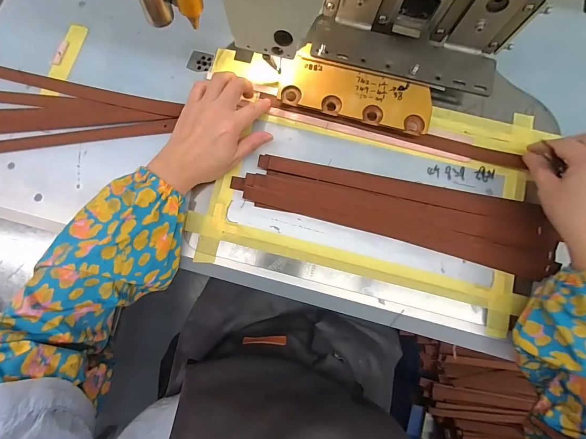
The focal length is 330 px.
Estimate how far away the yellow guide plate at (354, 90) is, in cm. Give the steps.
Endpoints: (281, 70), (432, 107)
True size: about 18.8 cm
Size in pixels = sqrt((432 - 281)^2 + (107 - 70)^2) = 155 px
Distance = focal length * true size / size in pixels = 330 * 18.8 / 155 = 40.0 cm
